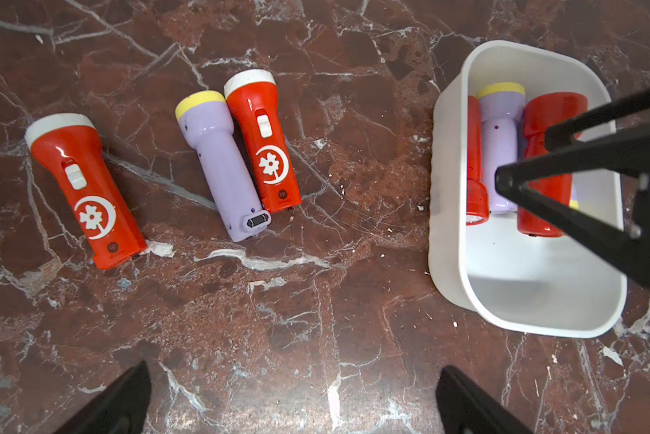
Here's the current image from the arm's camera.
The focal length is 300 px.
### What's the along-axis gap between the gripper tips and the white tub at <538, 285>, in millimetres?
187 millimetres

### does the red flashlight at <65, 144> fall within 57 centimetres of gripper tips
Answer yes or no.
yes

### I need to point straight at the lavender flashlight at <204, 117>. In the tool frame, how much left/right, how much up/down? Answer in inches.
left 2.9 inches, up 1.7 inches

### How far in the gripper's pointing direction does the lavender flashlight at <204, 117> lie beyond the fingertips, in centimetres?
19.3 centimetres

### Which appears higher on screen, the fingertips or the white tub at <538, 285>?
the white tub at <538, 285>

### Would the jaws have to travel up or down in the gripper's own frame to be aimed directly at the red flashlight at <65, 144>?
up

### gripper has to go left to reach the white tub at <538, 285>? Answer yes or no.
no

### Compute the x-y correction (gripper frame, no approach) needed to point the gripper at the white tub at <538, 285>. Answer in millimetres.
right 261 millimetres, down 119 millimetres

